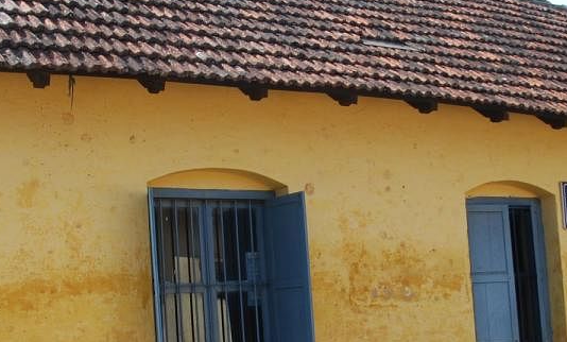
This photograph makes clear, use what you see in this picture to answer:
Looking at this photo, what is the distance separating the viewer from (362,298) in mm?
8205

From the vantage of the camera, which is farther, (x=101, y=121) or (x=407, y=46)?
(x=407, y=46)

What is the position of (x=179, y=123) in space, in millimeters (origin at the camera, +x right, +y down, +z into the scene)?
(-765, -347, 7628)

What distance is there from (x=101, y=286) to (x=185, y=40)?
1955 mm

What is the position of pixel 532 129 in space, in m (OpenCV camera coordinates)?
(2.37, -0.40, 9.65)

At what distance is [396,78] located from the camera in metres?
8.41

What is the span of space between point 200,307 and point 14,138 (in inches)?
72.2

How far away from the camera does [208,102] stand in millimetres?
7787

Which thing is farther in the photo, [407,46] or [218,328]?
[407,46]

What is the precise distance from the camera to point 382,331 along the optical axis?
8.24 metres

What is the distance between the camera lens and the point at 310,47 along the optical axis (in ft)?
27.9

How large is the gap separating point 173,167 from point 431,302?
102 inches

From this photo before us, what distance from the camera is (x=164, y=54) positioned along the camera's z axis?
7.33 meters

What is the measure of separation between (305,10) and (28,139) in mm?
3358

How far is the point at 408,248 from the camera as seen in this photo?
337 inches

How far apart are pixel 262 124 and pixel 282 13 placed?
155cm

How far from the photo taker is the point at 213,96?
7.83 meters

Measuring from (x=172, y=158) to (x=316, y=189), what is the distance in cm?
126

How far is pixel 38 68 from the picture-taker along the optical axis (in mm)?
6665

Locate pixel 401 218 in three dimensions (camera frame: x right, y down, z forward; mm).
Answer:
(999, 398, 8561)
